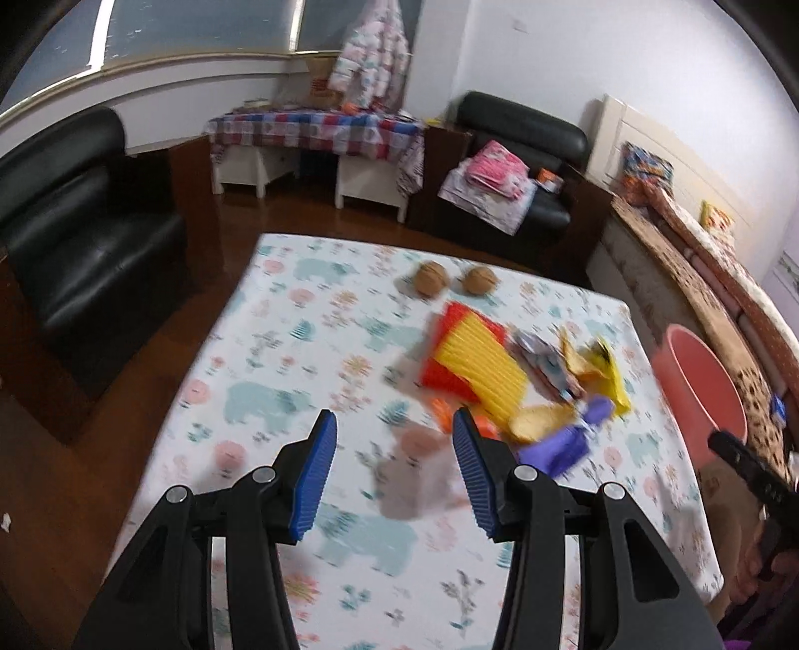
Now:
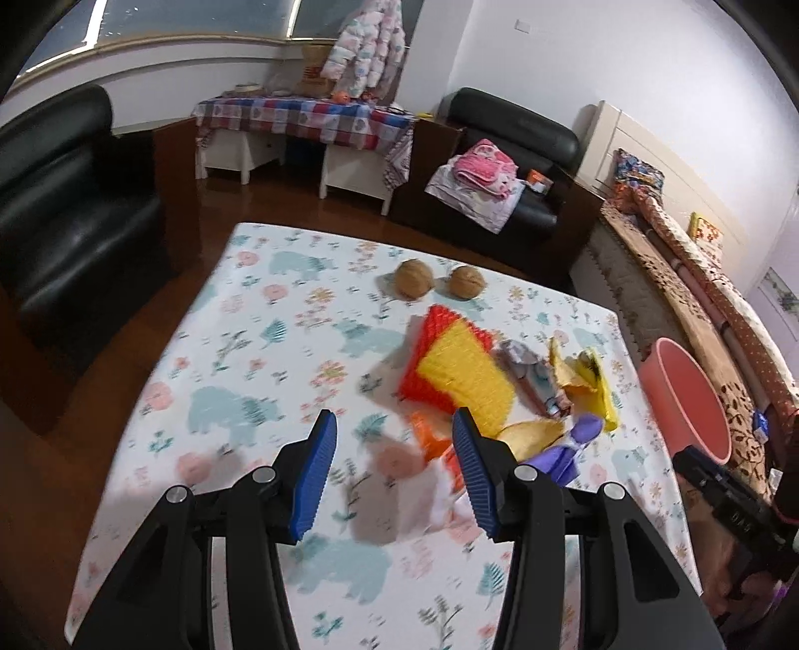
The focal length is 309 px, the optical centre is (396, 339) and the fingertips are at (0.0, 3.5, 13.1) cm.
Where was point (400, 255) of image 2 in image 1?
[417, 258]
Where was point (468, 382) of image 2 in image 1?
[483, 371]
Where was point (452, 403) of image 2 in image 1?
[470, 389]
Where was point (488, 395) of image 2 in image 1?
[503, 382]
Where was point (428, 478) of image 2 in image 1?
[449, 457]
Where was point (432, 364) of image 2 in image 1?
[449, 356]
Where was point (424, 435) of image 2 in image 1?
[444, 418]
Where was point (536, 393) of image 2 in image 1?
[549, 380]
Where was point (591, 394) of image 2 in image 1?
[603, 380]
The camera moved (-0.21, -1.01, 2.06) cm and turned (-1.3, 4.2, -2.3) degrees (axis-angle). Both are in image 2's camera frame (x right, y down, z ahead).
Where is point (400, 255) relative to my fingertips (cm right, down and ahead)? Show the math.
Match in image 1: (417, 258)
Lens distortion: small
Without the rotation = (417, 258) rotated by (1.3, -4.2, 2.3) degrees = (398, 251)
Parallax in y = 251 - 255 = -4 px, too small to triangulate
Depth by eye ≈ 33.0 cm
Right of the camera ≈ 0.4 cm
Down from the camera ≈ -9.2 cm
From the fingertips = (right, down, depth) - fingertips = (0.4, -9.2, 33.0) - (0.0, 3.5, 13.1) = (0.4, -12.7, 19.9) cm
Would closing now pinch that exact spot? no
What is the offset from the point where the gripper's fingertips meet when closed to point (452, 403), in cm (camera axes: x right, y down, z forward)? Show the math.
Match in image 1: (470, 389)
Lens distortion: small
Without the rotation = (470, 389) rotated by (1.3, -4.2, 2.3) degrees = (444, 384)
Parallax in y = 384 - 403 = -19 px
Pixels from centre = 384 - 339 = 45 px
Depth = (focal length · move down - pixels from centre · move ahead) / parallax = (309 · (-1.01) - 45 · 2.06) / (-19) = (-312.09 - 92.7) / (-19) = -404.79 / (-19) = 21.3 cm
Right of the camera ≈ 4.0 cm
Down from the camera ≈ 4.5 cm
From the fingertips = (right, down, depth) - fingertips = (4.0, 4.5, 21.3) - (0.0, 3.5, 13.1) = (4.0, 1.0, 8.2) cm
Would closing now pinch that exact spot? no
